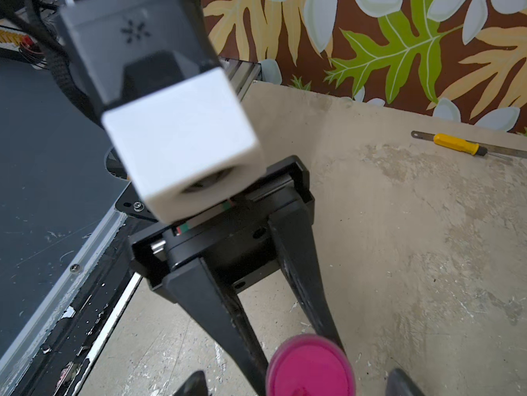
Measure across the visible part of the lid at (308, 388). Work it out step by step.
True size ~ 3.2 cm
Edges: (266, 388), (354, 388)
Size in pixels = 354 - 266 = 88 px
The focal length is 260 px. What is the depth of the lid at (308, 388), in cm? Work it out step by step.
Depth = focal length * true size / size in pixels = 260 * 3.2 / 88 = 9.5 cm
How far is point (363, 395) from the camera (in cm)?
27.5
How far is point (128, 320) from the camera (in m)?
0.301
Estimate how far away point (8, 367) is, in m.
0.268
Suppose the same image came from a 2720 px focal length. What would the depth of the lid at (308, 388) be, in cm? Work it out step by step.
Depth = focal length * true size / size in pixels = 2720 * 3.2 / 88 = 98.9 cm
